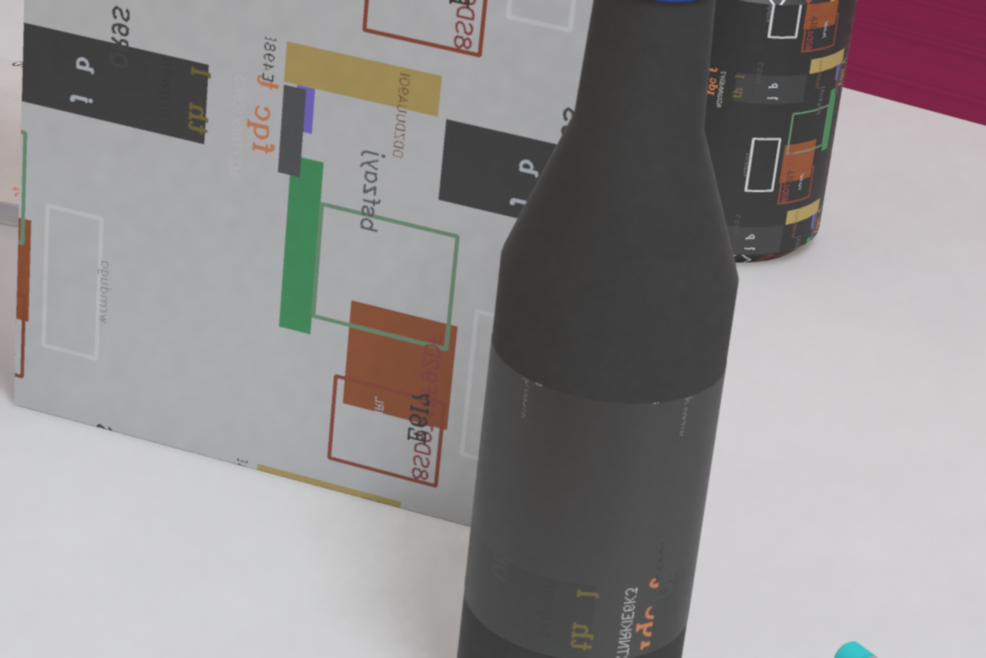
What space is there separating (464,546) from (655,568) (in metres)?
0.138

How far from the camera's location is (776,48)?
1008mm

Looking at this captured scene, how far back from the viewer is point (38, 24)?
0.843 metres

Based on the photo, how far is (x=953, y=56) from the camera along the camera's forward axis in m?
1.384

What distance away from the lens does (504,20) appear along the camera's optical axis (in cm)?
79.2

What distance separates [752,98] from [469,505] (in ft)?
0.753

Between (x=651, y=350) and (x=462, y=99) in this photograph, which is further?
(x=462, y=99)

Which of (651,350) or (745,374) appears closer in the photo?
(651,350)

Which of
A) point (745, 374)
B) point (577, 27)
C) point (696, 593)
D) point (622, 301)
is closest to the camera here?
point (622, 301)

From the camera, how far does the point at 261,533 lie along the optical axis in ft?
2.785

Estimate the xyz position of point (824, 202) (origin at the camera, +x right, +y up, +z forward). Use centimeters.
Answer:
(12.9, 4.9, 111.0)

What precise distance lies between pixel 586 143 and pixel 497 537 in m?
0.108

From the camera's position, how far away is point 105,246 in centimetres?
86.7

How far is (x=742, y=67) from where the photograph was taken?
1011 millimetres

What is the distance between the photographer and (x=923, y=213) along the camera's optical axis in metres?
1.110

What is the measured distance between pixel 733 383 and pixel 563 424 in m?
0.270

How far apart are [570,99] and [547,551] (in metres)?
0.142

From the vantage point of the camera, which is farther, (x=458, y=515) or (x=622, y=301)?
(x=458, y=515)

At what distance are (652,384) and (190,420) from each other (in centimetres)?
22.8

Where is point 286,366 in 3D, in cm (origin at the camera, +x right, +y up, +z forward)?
(-6.2, -1.1, 86.2)

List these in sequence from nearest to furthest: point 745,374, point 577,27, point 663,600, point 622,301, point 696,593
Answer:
point 622,301, point 663,600, point 577,27, point 696,593, point 745,374

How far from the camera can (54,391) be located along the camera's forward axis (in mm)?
895

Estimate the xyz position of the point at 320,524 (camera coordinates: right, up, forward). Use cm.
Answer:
(-5.2, -5.9, 85.7)
